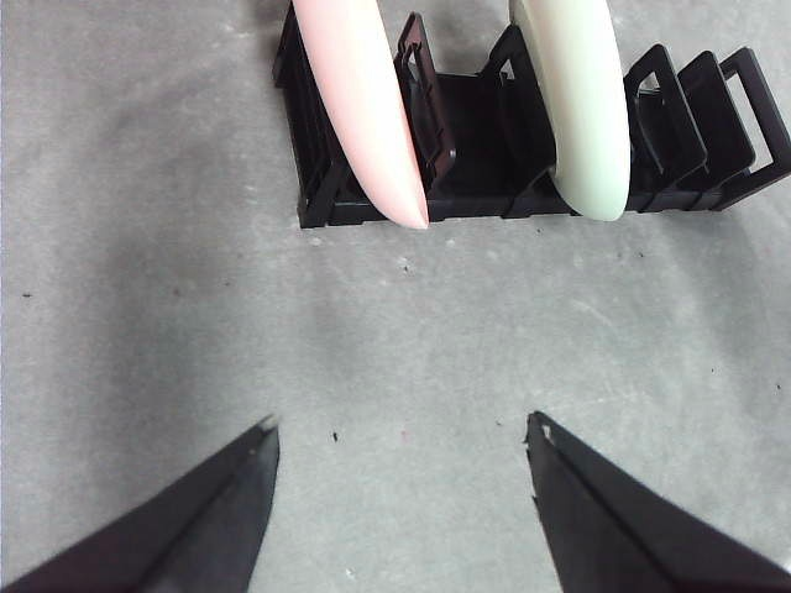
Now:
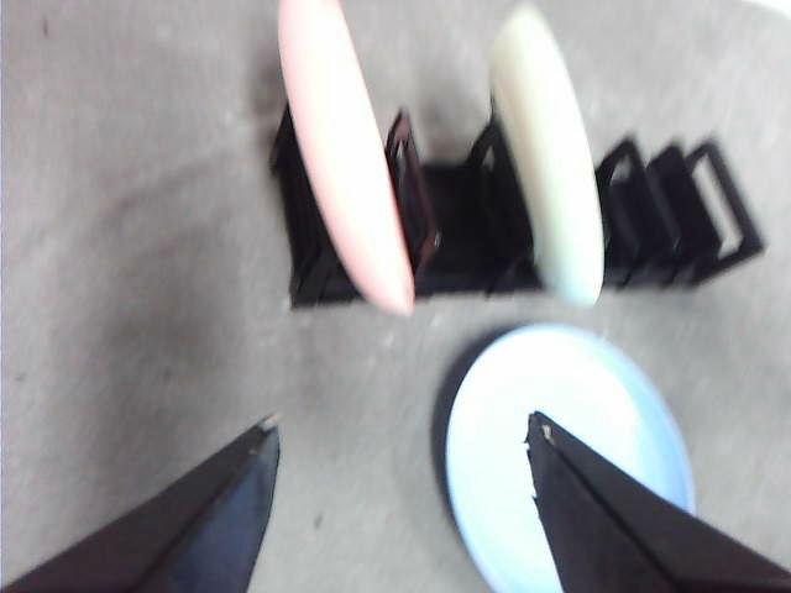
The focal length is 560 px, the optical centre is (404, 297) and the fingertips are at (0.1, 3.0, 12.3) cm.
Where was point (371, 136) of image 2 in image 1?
[380, 45]
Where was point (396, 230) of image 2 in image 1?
[407, 145]
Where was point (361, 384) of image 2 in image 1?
[375, 304]
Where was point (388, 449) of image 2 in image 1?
[405, 368]
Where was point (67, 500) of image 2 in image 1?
[83, 415]
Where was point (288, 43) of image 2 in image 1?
out of view
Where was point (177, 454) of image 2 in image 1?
[190, 371]
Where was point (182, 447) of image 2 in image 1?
[195, 365]
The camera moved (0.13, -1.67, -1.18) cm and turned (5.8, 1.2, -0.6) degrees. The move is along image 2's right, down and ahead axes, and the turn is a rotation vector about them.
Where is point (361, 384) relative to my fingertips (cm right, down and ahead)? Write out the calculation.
Same point in image 1: (375, 304)
Lens distortion: small
Without the rotation = (375, 304) rotated by (-5.8, -1.2, 0.6) degrees = (363, 361)
Disparity in y = 361 − 384 = -23 px
Pixels from centre = 361 − 297 = 64 px
Depth = (focal length × move down − pixels from centre × move ahead) / disparity = (560 × (-1.67) − 64 × (-1.18)) / (-23) = (-935.2 − (-75.52)) / (-23) = -859.68 / (-23) = 37.4 cm
Right of the camera = (x − centre x) × depth / focal length = (361 − 404) × 37.4 / 560 = -2.9 cm
Down from the camera = (y − centre y) × depth / focal length = (384 − 297) × 37.4 / 560 = 5.8 cm
Offset = (right, down, depth) − fingertips = (-2.9, 5.8, 37.4) − (0.1, 3.0, 12.3) = (-3.0, 2.8, 25.1) cm
Between the fingers? no
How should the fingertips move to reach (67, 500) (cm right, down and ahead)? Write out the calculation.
Same point in image 1: (83, 415)
Lens distortion: small
Without the rotation = (83, 415) rotated by (-5.8, -1.2, 0.6) degrees = (57, 474)
Disparity in y = 474 − 500 = -26 px
Pixels from centre = 474 − 297 = 177 px
Depth = (focal length × move down − pixels from centre × move ahead) / disparity = (560 × (-1.67) − 177 × (-1.18)) / (-26) = (-935.2 − (-208.86)) / (-26) = -726.34 / (-26) = 27.9 cm
Right of the camera = (x − centre x) × depth / focal length = (67 − 404) × 27.9 / 560 = -16.8 cm
Down from the camera = (y − centre y) × depth / focal length = (500 − 297) × 27.9 / 560 = 10.1 cm
Offset = (right, down, depth) − fingertips = (-16.8, 10.1, 27.9) − (0.1, 3.0, 12.3) = (-16.9, 7.1, 15.6) cm
Between the fingers? no
